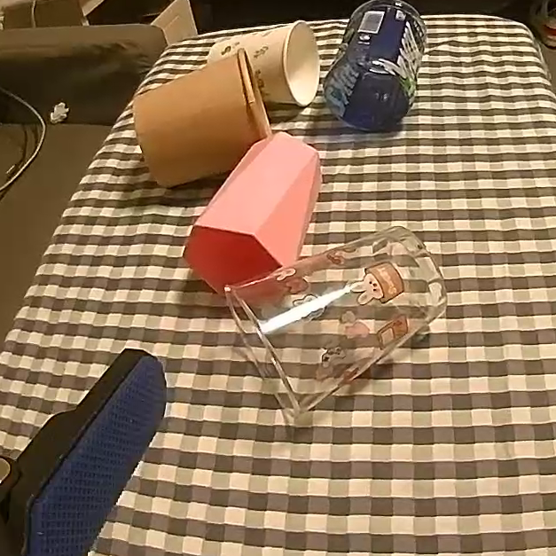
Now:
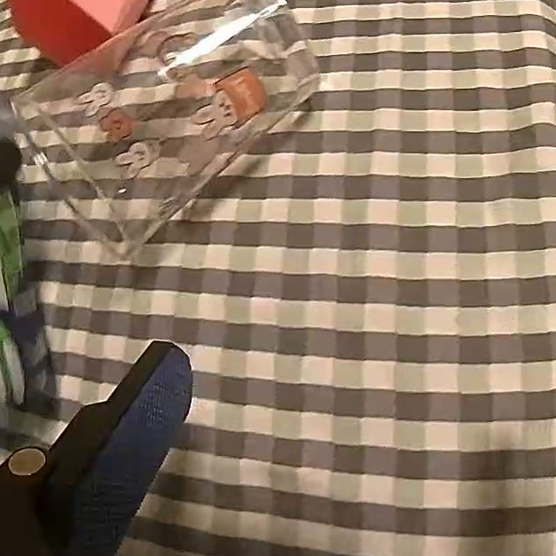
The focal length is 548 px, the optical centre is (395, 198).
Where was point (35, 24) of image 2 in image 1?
[211, 255]
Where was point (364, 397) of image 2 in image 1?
[524, 536]
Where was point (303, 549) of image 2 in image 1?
out of view
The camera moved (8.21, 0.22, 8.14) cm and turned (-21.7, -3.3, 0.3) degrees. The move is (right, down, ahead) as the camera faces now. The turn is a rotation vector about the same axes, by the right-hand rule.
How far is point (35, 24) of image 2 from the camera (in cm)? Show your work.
Match in image 1: (211, 255)
Lens distortion: too large to triangulate
Estimated depth ≈ 20.4 cm
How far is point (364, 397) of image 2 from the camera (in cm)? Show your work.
Match in image 1: (524, 536)
Lens distortion: too large to triangulate
Estimated depth ≈ 16.5 cm
